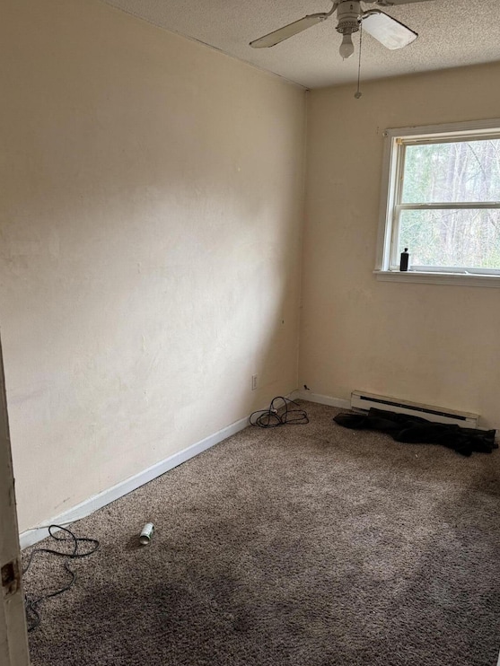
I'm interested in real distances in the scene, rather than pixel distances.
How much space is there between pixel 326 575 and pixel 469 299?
7.31 ft

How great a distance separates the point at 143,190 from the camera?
2.63m

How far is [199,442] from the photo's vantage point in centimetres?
328

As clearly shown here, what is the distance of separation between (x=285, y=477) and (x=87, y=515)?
1.15m

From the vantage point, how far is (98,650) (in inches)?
67.2

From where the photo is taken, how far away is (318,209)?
4.01 m

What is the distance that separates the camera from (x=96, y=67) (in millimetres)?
2319

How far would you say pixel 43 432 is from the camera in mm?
2300

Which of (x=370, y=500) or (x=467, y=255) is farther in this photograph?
(x=467, y=255)

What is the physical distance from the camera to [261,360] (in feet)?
12.6

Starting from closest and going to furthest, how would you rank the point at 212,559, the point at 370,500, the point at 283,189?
the point at 212,559, the point at 370,500, the point at 283,189

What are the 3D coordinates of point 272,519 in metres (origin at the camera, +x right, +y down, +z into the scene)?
(0.12, 0.96, 2.53)

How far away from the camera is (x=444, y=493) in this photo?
2.81 metres

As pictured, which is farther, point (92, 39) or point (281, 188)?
point (281, 188)

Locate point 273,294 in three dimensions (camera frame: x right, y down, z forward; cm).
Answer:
(18, -30, 385)

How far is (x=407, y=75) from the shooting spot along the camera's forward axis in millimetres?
3462

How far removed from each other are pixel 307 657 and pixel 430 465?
1769 mm

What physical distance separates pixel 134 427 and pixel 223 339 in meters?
0.92

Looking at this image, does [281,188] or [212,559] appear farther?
[281,188]

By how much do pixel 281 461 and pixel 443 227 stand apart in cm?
203

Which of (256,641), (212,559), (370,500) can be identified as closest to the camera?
(256,641)

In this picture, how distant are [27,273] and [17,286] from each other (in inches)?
3.0

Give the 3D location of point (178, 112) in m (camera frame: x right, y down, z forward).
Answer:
(-0.41, -1.24, 2.78)
